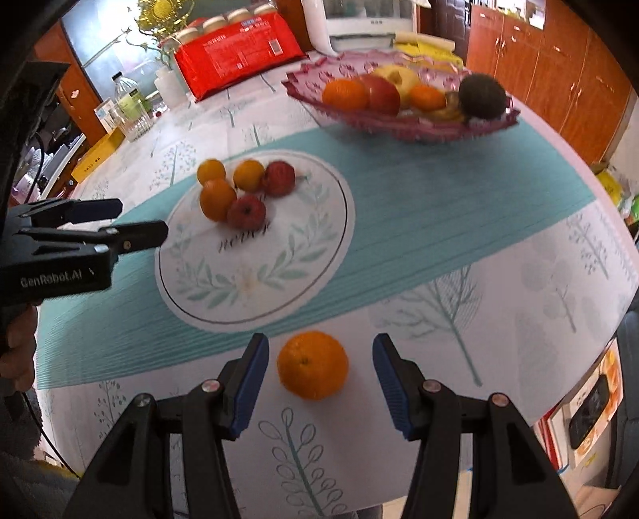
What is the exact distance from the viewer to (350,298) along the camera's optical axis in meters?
0.167

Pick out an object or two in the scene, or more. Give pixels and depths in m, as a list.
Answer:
- round orange (312,365): 0.119 m
- white tree-patterned tablecloth (499,288): 0.152 m

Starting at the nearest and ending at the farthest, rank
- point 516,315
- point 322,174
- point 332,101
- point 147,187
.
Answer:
1. point 516,315
2. point 332,101
3. point 322,174
4. point 147,187

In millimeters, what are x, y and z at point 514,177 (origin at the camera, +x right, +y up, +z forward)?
(222, 111, 196)

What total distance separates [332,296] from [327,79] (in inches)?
11.60

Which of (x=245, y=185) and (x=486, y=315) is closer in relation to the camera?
(x=486, y=315)

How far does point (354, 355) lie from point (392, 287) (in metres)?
0.055

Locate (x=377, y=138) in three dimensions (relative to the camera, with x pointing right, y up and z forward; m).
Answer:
(0.065, 0.154, 0.241)

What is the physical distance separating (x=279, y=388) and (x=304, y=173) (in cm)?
19.4

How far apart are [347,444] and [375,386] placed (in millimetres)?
43

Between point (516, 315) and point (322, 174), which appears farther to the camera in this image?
point (322, 174)

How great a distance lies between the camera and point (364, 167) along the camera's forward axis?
0.222 metres

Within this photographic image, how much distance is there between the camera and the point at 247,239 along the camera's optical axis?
7.94 inches

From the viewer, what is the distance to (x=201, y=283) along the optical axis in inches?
7.46

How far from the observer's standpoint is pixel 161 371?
0.524ft

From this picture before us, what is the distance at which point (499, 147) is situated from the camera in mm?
220

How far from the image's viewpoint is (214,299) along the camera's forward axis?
0.181 metres

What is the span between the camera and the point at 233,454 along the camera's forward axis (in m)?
0.128
